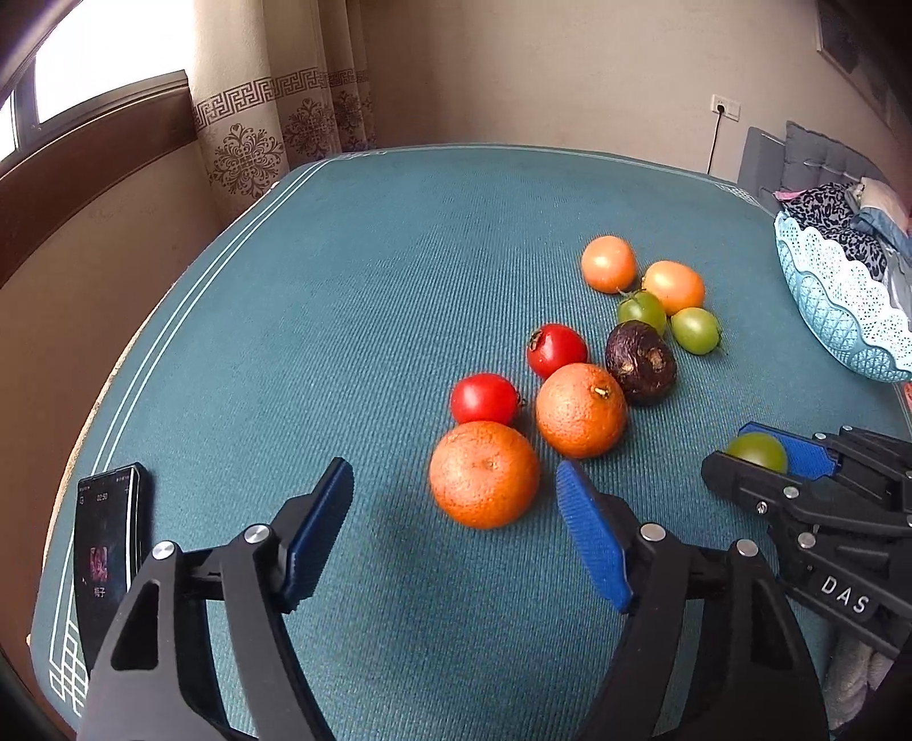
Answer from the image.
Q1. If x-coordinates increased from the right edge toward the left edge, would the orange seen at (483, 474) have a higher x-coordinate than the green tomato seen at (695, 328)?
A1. Yes.

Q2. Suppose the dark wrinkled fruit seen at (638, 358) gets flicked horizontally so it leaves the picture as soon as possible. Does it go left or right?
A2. Right.

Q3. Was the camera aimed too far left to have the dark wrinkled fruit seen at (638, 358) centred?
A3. Yes.

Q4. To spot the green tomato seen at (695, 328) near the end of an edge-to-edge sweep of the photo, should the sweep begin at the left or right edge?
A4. Left.

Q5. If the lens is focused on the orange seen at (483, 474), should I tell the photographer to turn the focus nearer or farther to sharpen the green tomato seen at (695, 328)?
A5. Farther.

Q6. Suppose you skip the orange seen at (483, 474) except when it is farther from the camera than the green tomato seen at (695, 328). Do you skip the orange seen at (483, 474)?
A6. Yes.

